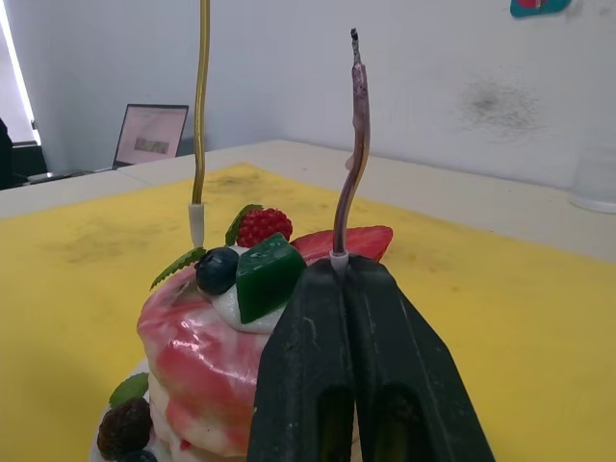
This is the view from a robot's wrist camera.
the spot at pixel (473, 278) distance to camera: 27.1 centimeters
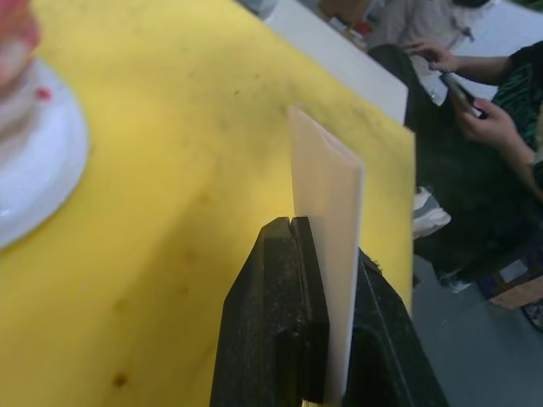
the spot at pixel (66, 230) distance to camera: 11.6 centimeters
